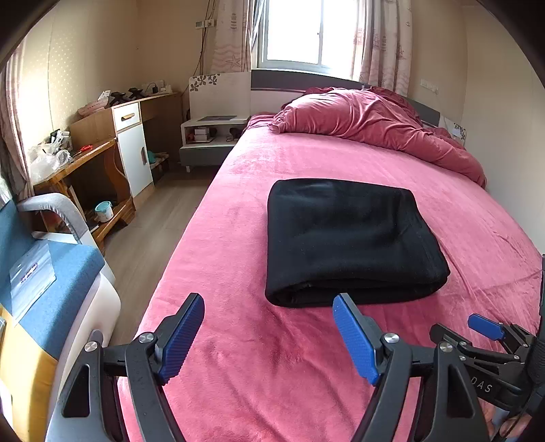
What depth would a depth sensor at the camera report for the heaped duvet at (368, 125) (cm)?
94 centimeters
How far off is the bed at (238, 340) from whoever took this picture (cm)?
23 centimeters
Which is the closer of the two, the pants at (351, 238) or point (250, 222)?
the pants at (351, 238)
